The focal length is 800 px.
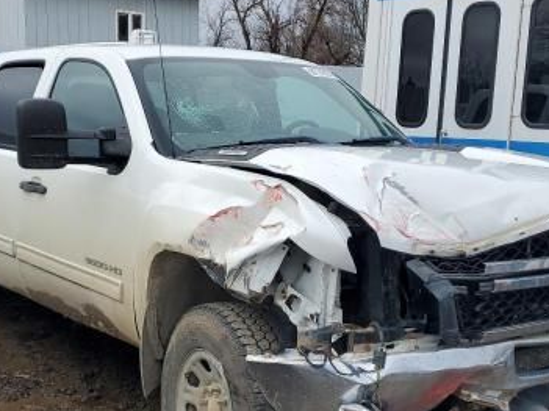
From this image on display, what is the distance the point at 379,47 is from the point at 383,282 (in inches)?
220

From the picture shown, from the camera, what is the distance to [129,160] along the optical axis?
3.94 m

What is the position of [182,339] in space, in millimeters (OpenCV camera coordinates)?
(-397, 578, 3408)

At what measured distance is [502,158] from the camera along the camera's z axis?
3.88 m

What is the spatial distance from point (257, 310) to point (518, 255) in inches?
40.6

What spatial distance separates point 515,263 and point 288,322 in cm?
89

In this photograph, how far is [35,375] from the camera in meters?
4.92

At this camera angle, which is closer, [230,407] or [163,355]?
[230,407]

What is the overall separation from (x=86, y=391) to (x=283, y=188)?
7.64ft

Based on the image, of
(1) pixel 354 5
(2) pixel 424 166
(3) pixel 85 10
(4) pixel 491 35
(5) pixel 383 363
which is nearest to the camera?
(5) pixel 383 363

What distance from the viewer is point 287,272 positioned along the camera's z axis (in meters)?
3.02

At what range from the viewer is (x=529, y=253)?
3108mm

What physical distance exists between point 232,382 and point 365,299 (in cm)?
62

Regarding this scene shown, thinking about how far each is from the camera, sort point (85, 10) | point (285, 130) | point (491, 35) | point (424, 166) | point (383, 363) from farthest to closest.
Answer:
1. point (85, 10)
2. point (491, 35)
3. point (285, 130)
4. point (424, 166)
5. point (383, 363)

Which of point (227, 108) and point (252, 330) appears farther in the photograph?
point (227, 108)

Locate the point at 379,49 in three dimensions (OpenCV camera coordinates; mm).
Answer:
(1042, -1560, 8156)

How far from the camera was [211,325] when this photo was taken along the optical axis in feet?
10.6

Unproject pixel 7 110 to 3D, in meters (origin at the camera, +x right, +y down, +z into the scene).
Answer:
(-1.74, -0.62, 5.16)

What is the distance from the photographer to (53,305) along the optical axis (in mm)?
4646

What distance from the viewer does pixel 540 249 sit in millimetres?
3153

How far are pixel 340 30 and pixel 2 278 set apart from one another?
108ft

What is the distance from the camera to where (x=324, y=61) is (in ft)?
118

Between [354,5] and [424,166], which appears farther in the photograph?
[354,5]
